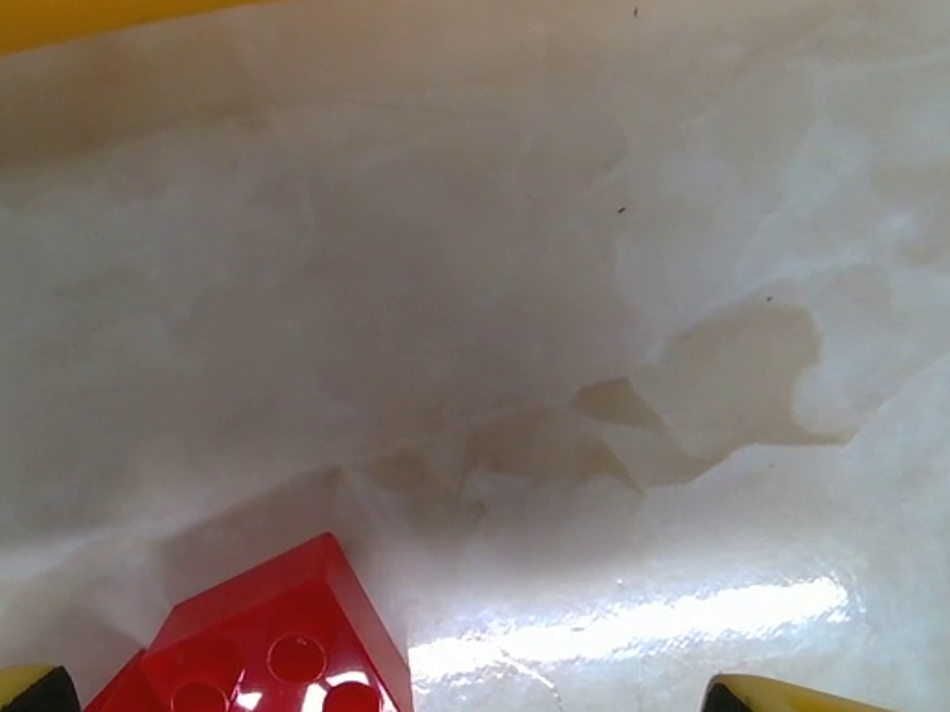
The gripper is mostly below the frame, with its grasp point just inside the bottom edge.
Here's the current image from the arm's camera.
sideways alignment to the square red lego at (278, 670): Left by 1.5 cm
depth at the square red lego at (278, 670): 10.4 cm
